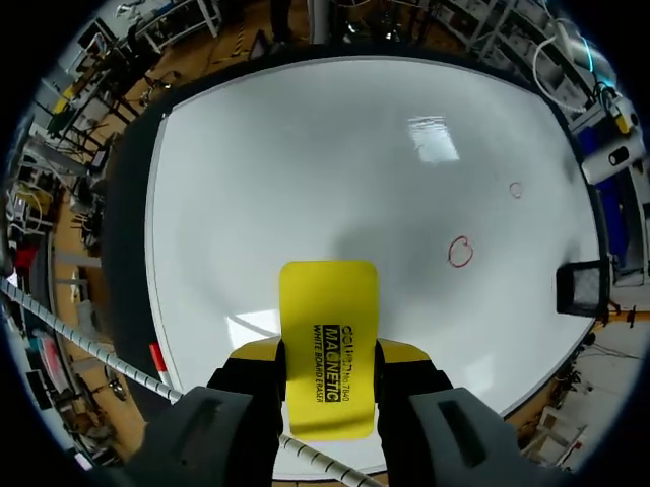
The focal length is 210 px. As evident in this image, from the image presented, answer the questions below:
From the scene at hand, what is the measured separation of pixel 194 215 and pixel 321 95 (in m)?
0.21

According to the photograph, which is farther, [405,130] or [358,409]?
[405,130]

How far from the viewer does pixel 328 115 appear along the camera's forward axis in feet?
0.70

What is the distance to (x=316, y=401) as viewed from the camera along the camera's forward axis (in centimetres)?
8.6

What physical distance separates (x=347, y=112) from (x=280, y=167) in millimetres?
105

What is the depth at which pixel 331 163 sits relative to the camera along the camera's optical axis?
0.20m

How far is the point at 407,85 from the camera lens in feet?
0.72

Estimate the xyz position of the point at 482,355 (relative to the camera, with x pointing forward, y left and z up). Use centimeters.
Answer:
(17.9, -17.8, -12.5)

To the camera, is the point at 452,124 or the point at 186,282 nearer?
the point at 186,282

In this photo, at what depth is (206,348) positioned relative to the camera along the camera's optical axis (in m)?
0.18

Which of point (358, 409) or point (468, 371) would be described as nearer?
point (358, 409)

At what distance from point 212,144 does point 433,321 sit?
0.32m

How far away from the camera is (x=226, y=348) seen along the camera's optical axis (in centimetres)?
18.4

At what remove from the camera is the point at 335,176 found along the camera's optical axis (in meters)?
0.20

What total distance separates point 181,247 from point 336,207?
0.17 meters

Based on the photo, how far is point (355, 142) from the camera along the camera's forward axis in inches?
8.20

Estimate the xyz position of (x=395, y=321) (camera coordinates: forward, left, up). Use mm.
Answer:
(187, -61, -68)

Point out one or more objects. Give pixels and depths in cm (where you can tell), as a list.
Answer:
- eraser (328, 340): 9.1 cm
- black mesh cup (579, 288)
